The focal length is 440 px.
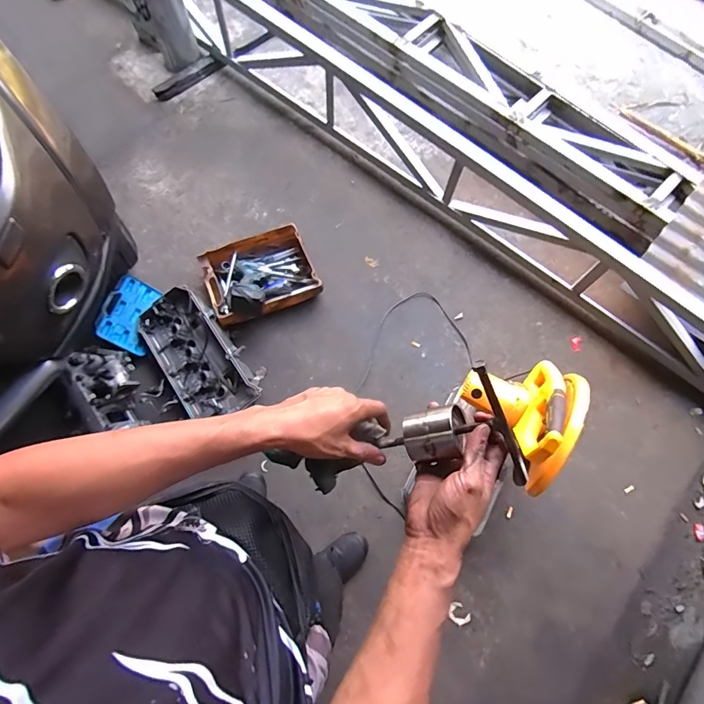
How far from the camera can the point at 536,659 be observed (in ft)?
4.361

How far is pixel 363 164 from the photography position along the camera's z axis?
6.377ft

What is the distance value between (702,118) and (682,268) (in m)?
1.107

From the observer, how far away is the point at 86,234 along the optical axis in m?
1.179

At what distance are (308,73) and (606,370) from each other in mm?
1860

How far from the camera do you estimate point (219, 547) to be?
1.505ft

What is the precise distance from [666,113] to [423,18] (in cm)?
122.9

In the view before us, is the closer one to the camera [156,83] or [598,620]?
[598,620]

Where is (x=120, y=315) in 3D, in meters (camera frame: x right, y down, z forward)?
(-0.792, -0.126, 1.497)

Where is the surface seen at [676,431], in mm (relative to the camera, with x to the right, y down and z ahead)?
(1134, 276, 1528)

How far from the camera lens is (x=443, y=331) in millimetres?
1644

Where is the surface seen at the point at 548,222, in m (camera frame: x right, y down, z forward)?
(0.709, -0.466, 1.576)

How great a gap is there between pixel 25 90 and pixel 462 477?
158.2cm

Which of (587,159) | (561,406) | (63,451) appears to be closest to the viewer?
(63,451)

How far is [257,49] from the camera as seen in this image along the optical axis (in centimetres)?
212.2

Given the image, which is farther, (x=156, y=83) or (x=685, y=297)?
(x=156, y=83)

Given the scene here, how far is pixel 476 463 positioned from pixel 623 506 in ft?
4.472

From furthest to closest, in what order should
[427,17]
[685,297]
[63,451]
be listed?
[427,17] → [685,297] → [63,451]

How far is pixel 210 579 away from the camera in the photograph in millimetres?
388

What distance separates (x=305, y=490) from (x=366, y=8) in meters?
2.224

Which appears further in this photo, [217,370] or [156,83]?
[156,83]

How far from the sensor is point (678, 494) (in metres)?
1.465

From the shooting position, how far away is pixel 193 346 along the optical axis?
4.911 feet
